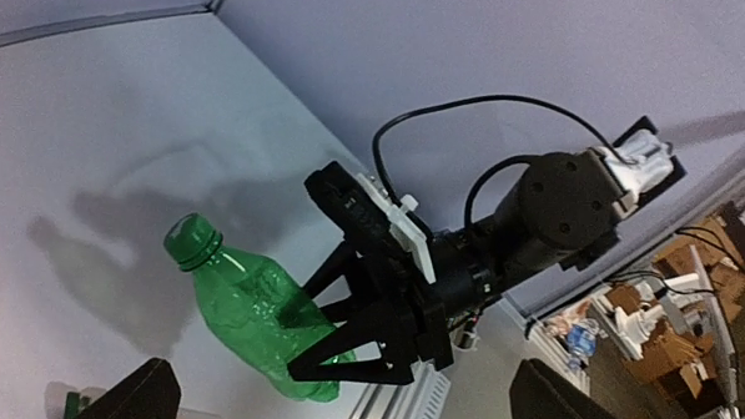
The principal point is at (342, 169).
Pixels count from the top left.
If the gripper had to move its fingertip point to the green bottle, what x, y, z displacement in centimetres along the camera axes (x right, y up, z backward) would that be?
[-5.7, -1.5, -13.9]
